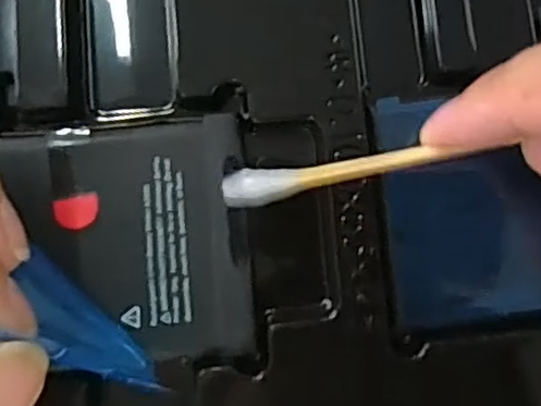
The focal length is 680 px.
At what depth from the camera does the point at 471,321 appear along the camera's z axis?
0.487 ft

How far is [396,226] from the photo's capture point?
0.15 m

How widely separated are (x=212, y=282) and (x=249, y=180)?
0.02 metres

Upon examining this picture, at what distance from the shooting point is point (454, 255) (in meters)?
0.15

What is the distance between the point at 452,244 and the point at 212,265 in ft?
0.17

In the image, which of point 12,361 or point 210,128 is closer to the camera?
point 12,361

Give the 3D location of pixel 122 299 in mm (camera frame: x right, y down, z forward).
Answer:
(-30, 19, 149)

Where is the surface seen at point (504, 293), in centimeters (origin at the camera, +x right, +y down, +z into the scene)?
(5.1, 1.9, 14.7)

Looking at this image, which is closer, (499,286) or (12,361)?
(12,361)

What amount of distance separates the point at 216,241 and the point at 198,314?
15 mm

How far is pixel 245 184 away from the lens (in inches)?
5.72

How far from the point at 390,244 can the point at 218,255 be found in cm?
3.7

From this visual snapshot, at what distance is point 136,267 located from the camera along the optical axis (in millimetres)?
150

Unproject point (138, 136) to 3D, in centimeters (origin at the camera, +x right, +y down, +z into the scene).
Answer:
(-2.8, -1.5, 14.9)

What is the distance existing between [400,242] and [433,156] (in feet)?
0.08

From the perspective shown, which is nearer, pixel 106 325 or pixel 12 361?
pixel 12 361

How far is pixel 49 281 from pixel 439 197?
81 mm

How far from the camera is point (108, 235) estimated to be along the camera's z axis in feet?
0.49

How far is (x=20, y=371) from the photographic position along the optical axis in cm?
12.4

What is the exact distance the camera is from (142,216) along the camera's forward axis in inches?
5.88

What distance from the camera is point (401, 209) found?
0.487ft
